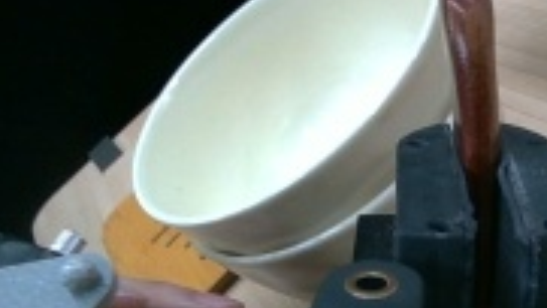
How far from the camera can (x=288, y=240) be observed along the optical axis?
18.5cm

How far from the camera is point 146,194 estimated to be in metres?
0.21

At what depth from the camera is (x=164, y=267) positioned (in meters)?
0.35

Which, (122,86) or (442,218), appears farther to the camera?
(122,86)

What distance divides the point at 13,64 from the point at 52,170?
0.306 feet

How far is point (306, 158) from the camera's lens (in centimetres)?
26.3

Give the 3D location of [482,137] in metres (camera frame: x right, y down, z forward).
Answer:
(0.031, -0.002, 0.093)

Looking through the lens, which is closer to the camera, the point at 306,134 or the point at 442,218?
the point at 442,218

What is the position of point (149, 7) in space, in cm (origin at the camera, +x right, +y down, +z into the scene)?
(-10.2, -12.7, 59.7)

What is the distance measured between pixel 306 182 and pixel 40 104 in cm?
46.3

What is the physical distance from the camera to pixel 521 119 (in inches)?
10.02

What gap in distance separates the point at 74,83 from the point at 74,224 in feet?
0.53

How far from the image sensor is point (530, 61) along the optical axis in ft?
0.90

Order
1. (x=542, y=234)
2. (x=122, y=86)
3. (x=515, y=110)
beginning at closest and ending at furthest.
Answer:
1. (x=542, y=234)
2. (x=515, y=110)
3. (x=122, y=86)

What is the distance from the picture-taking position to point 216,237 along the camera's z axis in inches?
7.44

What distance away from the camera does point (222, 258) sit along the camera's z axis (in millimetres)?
202

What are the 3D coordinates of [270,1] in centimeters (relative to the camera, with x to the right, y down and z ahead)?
(0.0, -6.0, 26.1)

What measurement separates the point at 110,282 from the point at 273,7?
16.4 centimetres

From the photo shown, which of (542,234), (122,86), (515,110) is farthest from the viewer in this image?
(122,86)

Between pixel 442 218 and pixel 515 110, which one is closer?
pixel 442 218

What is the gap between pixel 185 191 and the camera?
235mm

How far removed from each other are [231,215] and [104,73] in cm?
44.8

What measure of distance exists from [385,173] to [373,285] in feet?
0.35
